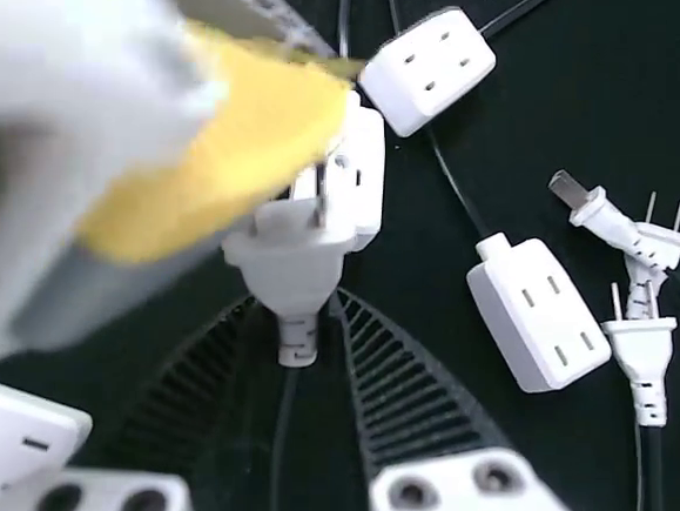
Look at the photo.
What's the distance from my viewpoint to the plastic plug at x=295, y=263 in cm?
10.7
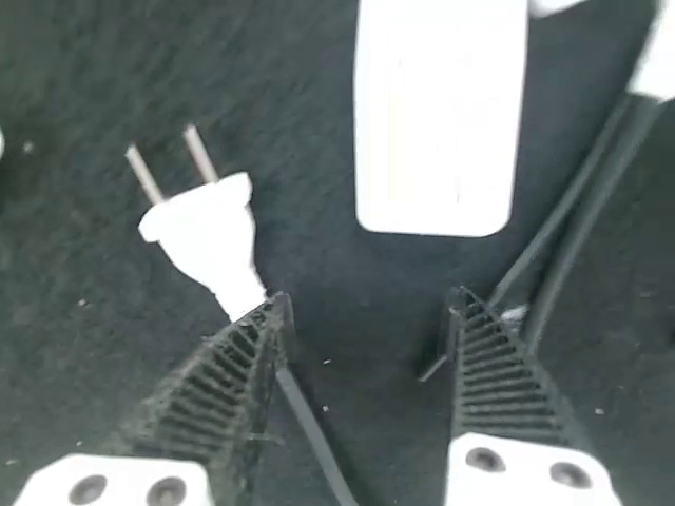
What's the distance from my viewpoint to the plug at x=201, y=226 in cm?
11.5
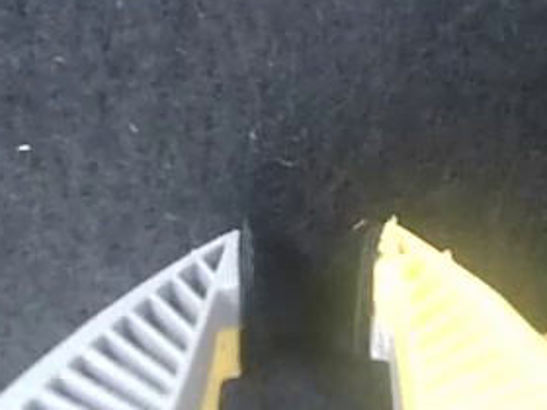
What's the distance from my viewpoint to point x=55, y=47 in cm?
12.0
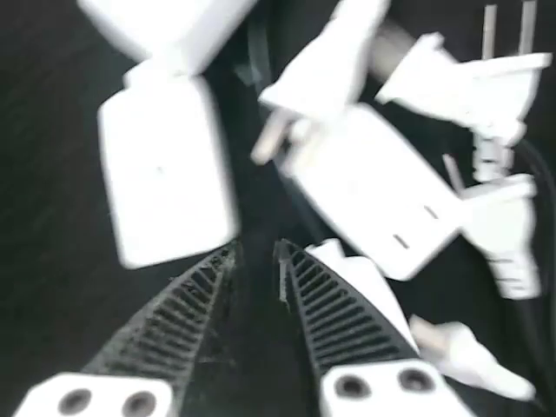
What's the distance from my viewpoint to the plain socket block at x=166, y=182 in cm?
11.3
